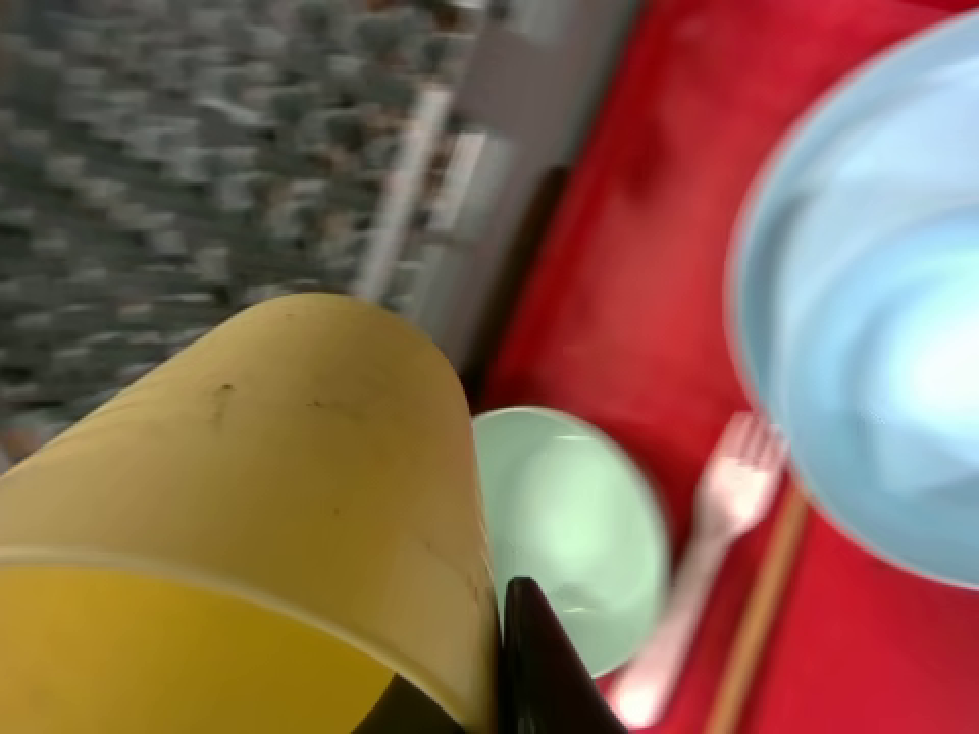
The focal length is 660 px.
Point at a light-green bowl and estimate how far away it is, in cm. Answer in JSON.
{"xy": [576, 527], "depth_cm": 31.9}
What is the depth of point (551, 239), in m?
0.32
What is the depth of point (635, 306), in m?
0.30
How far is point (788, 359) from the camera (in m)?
0.27
